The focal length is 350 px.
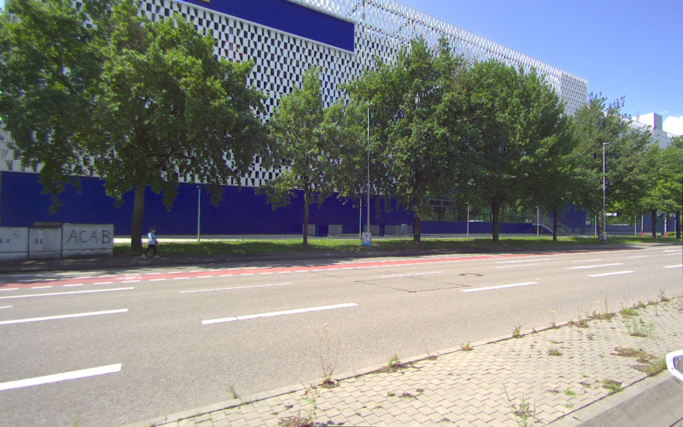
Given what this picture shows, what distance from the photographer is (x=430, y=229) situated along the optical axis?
48515mm

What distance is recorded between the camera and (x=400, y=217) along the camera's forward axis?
45927 millimetres

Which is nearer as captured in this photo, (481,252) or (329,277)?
(329,277)

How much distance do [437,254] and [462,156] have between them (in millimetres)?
7730

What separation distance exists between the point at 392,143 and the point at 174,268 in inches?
722

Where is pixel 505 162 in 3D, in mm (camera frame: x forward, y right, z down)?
(30568, 14069, -4485)

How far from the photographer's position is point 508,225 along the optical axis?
2259 inches

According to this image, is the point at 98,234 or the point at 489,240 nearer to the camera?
the point at 98,234

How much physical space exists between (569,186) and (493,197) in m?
8.88

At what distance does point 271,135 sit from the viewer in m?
19.4

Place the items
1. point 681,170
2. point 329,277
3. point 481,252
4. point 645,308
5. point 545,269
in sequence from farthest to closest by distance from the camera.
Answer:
point 681,170 > point 481,252 > point 545,269 > point 329,277 > point 645,308

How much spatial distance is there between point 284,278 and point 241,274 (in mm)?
1830

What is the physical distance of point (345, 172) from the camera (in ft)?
86.3

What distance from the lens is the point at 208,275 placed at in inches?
445

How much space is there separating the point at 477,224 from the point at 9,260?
51884 mm

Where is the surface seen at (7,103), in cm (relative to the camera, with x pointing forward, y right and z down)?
(1643, -1578, -508)

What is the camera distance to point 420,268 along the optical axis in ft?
43.7

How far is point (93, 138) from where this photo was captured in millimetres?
19935

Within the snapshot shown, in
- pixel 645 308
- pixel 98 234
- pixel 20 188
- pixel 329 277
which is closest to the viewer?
pixel 645 308

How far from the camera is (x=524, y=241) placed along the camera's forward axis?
33.5m

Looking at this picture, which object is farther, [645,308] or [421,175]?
[421,175]

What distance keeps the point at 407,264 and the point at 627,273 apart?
7.32 meters

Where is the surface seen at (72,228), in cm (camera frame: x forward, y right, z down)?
(1689, -1311, 58)
